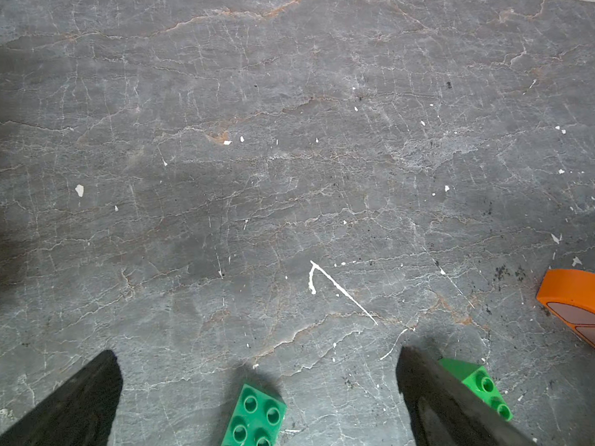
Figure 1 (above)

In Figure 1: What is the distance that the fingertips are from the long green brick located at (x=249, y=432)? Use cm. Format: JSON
{"estimate_cm": 12.1}
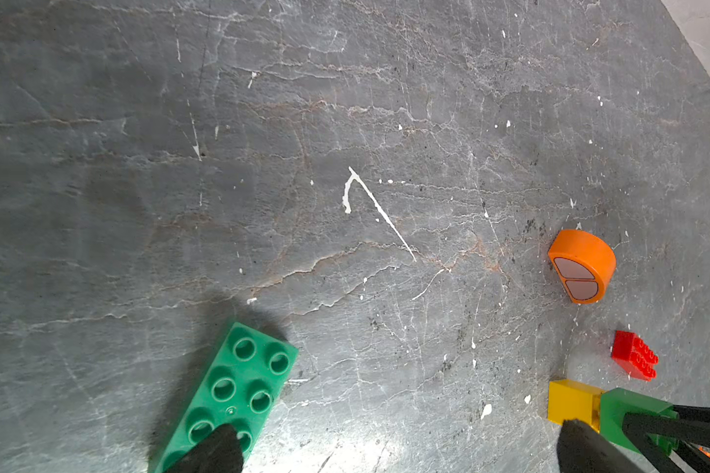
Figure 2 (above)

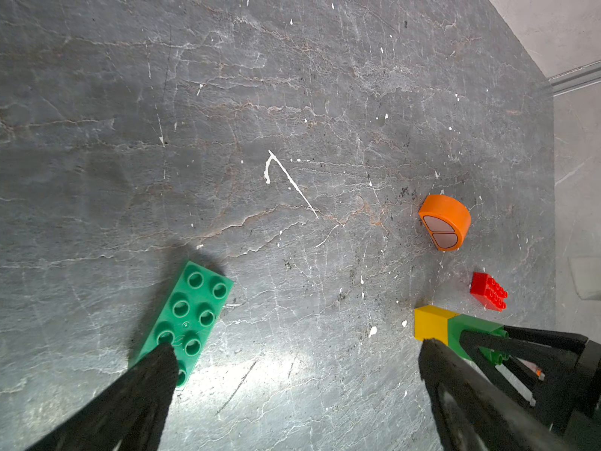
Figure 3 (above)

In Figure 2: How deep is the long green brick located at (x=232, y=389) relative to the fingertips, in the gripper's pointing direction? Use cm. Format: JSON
{"estimate_cm": 3.7}
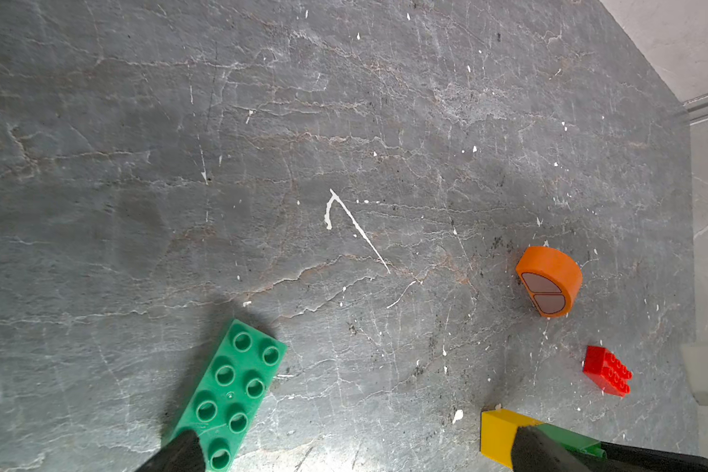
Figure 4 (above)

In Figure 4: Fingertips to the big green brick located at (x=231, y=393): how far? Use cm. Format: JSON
{"estimate_cm": 9.0}
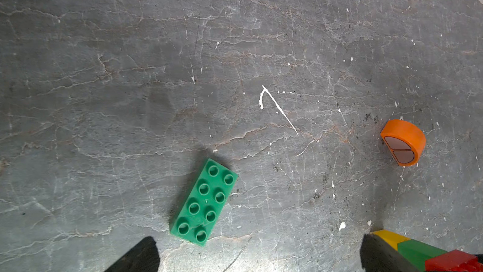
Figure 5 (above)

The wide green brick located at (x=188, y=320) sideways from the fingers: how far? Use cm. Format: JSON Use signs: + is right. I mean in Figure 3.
{"right_cm": -6.7}
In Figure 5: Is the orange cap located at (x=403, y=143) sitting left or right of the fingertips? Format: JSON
{"estimate": "right"}
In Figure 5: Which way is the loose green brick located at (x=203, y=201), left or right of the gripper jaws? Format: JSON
{"estimate": "left"}
